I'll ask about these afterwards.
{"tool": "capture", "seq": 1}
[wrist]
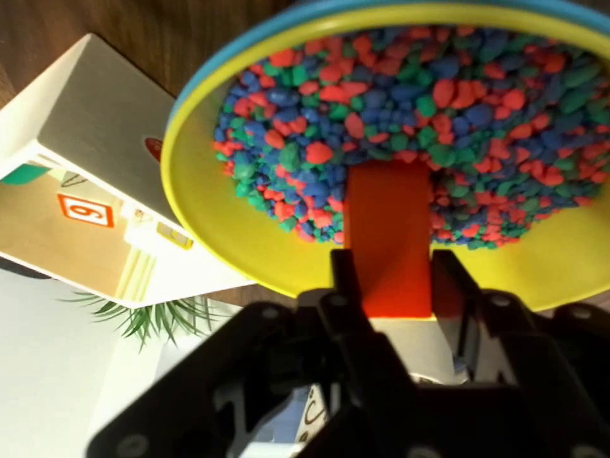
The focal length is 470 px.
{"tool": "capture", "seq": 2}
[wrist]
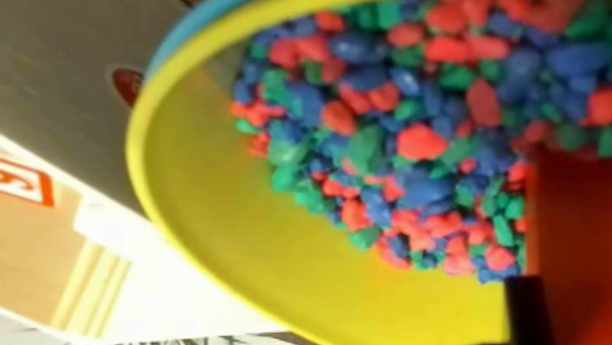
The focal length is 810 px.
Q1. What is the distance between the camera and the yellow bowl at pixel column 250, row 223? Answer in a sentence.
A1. The camera sees the yellow bowl at pixel column 250, row 223 at a depth of 0.206 m.

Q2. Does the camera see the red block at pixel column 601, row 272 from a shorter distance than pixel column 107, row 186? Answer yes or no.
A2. yes

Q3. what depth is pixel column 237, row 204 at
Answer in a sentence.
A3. From the viewpoint of this photo, pixel column 237, row 204 is 0.200 m away.

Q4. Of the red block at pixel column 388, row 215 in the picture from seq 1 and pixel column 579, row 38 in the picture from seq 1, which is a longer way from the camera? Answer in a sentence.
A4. Between the red block at pixel column 388, row 215 in the picture from seq 1 and pixel column 579, row 38 in the picture from seq 1, the greater distance from the camera belongs to the red block at pixel column 388, row 215 in the picture from seq 1.

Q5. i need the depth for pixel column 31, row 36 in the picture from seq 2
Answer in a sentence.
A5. Pixel column 31, row 36 in the picture from seq 2 has a depth from the camera of 0.201 m.

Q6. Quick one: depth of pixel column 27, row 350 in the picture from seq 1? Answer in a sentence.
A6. Pixel column 27, row 350 in the picture from seq 1 is at a depth of 1.328 m.

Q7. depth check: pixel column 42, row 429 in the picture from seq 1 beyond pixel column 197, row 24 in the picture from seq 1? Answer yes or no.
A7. yes

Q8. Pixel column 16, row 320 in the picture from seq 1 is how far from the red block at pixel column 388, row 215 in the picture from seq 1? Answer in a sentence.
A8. distance from the red block at pixel column 388, row 215 in the picture from seq 1 to pixel column 16, row 320 in the picture from seq 1 is roughly 1.463 m

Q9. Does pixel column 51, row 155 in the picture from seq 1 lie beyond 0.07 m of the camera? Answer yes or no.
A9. yes

